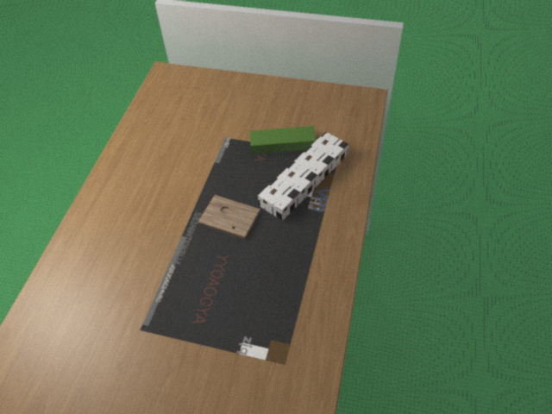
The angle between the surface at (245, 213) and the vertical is 90 deg.
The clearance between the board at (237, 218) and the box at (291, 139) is 12.9 centimetres.
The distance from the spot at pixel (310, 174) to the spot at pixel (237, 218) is 16.2 centimetres.
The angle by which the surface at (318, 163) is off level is 0 deg.
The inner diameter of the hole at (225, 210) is 1.8 centimetres.
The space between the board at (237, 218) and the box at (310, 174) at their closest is 0.9 centimetres.
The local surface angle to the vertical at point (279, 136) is 90 deg.
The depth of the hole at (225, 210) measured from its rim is 0.5 centimetres.
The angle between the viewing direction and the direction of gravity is 38 deg.
